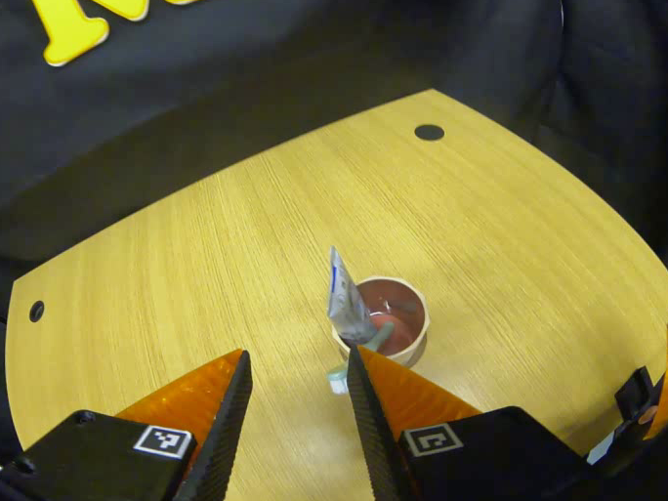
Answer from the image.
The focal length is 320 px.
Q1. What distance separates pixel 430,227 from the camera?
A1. It's roughly 39.1cm from the lens.

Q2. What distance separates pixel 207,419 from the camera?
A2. It's roughly 7.8cm from the lens.

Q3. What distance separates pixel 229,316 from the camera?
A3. It's roughly 37.3cm from the lens.

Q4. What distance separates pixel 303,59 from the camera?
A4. It's roughly 39.6cm from the lens.

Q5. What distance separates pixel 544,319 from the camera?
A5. It's roughly 29.6cm from the lens.

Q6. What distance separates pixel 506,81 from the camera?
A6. It's roughly 52.1cm from the lens.

